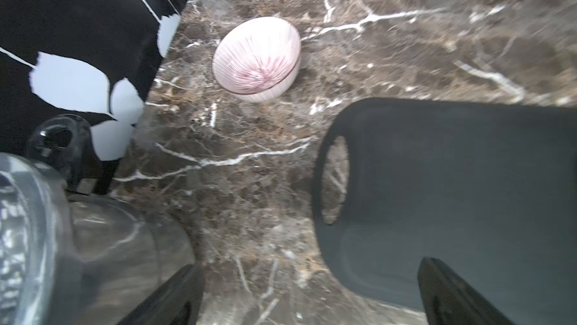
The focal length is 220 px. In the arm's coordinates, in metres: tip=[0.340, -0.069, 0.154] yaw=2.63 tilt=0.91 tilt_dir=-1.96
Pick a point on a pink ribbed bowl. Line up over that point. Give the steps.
Pink ribbed bowl: pixel (258, 59)
Spot straight below the gripper: (328, 265)
Gap right in the image ≈ -0.087 m
Gap up in the image ≈ 0.251 m
Image right, in the arm's axes = (cos(yaw), sin(yaw)) = (cos(2.63), sin(2.63)) = (-0.872, 0.490)
Image up, in the arm's axes = (-sin(yaw), cos(yaw)) = (-0.490, -0.872)
Move = gap right · image right + gap up · image up = -0.087 · (-0.872, 0.490) + 0.251 · (-0.490, -0.872) = (-0.047, -0.262) m
Goal = tip + move = (0.340, -0.069) + (-0.047, -0.262) = (0.293, -0.331) m
Distance to move = √((-0.047)² + (-0.262)²) = 0.266 m
Lined up to begin with (within 0.02 m)? 0.266 ≥ 0.02, so no
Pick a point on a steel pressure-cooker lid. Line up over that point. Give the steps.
Steel pressure-cooker lid: pixel (67, 247)
Spot straight below the gripper: (328, 265)
Gap right in the image ≈ -0.156 m
Gap up in the image ≈ 0.012 m
Image right, in the arm's axes = (cos(yaw), sin(yaw)) = (cos(2.63), sin(2.63)) = (-0.872, 0.490)
Image up, in the arm's axes = (-sin(yaw), cos(yaw)) = (-0.490, -0.872)
Move = gap right · image right + gap up · image up = -0.156 · (-0.872, 0.490) + 0.012 · (-0.490, -0.872) = (0.130, -0.087) m
Goal = tip + move = (0.340, -0.069) + (0.130, -0.087) = (0.470, -0.156) m
Distance to move = √(0.130² + (-0.087)²) = 0.156 m
Lined up to begin with (within 0.02 m)? 0.156 ≥ 0.02, so no
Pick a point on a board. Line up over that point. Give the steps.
Board: pixel (469, 196)
Spot straight below the gripper: (328, 265)
Gap right in the image ≈ 0.148 m
Gap up in the image ≈ 0.059 m
Image right, in the arm's axes = (cos(yaw), sin(yaw)) = (cos(2.63), sin(2.63)) = (-0.872, 0.490)
Image up, in the arm's axes = (-sin(yaw), cos(yaw)) = (-0.490, -0.872)
Move = gap right · image right + gap up · image up = 0.148 · (-0.872, 0.490) + 0.059 · (-0.490, -0.872) = (-0.158, 0.021) m
Goal = tip + move = (0.340, -0.069) + (-0.158, 0.021) = (0.182, -0.048) m
Distance to move = √((-0.158)² + 0.021²) = 0.159 m
Lined up to begin with (within 0.02 m)? 0.159 ≥ 0.02, so no
